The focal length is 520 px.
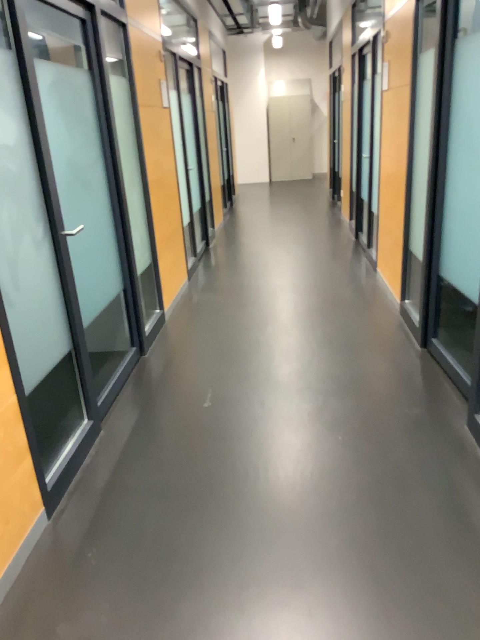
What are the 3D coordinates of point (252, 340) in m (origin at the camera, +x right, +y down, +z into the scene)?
(0.09, 0.19, 3.65)

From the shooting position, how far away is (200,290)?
481cm

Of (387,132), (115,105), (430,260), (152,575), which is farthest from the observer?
(387,132)

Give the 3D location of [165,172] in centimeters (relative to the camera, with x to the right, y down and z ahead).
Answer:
(-58, -110, 411)

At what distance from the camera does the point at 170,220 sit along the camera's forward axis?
434cm

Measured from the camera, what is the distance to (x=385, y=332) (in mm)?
3641

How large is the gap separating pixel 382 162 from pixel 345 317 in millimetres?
1294

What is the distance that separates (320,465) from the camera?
2301 millimetres

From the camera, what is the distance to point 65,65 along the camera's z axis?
9.80 ft

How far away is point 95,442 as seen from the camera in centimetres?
256

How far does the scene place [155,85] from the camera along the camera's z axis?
374cm

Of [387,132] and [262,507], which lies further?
[387,132]

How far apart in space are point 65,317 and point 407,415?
68.2 inches

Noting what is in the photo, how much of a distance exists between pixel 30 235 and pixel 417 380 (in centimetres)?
217

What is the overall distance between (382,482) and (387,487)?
3cm

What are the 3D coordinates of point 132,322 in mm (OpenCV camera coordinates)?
(-694, 62, 3420)

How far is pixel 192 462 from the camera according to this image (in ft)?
7.82

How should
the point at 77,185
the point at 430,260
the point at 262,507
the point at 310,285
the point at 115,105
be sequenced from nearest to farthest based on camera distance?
the point at 262,507 → the point at 77,185 → the point at 430,260 → the point at 115,105 → the point at 310,285

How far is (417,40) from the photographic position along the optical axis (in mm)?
3299

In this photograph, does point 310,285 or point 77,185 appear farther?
point 310,285

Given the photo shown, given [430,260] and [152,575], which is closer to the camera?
[152,575]

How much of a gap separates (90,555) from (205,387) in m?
1.28

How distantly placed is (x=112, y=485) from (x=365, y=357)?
174 cm
